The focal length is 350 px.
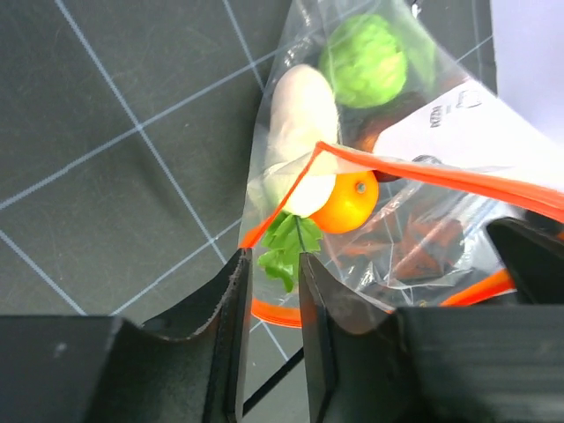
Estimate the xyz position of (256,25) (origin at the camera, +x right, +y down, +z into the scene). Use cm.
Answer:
(-2.1, -15.0, 27.3)

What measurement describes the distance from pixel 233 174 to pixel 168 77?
90 millimetres

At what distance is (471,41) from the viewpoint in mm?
429

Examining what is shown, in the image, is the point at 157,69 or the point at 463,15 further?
the point at 463,15

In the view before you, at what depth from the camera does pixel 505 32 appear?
1.499 ft

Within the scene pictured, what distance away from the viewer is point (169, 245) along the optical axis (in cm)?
27.8

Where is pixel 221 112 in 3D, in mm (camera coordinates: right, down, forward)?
(-49, -80, 275)

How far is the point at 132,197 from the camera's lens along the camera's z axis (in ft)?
0.833

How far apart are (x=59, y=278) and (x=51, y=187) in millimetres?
64

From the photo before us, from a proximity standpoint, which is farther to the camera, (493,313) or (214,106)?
(214,106)

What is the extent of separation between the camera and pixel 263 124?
0.298 meters

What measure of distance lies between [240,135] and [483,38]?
367 millimetres

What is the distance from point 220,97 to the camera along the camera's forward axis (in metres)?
0.272

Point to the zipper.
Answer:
(441, 181)

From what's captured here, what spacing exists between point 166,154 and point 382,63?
0.191 metres

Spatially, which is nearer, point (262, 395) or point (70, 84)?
point (70, 84)

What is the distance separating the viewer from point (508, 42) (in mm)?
466

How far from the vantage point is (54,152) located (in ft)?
0.723
